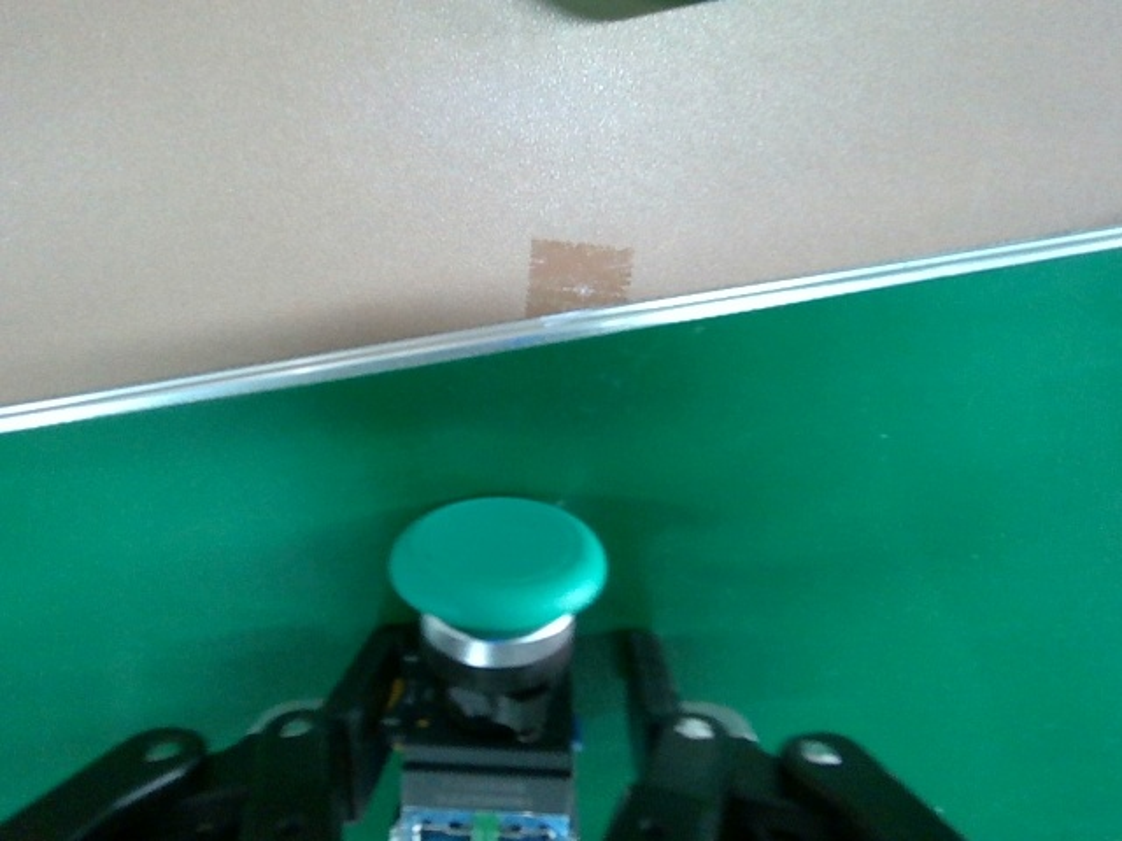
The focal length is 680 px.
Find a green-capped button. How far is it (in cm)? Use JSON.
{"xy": [497, 565], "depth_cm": 12.0}
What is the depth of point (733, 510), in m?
0.139
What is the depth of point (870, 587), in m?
0.145
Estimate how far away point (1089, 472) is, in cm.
14.0
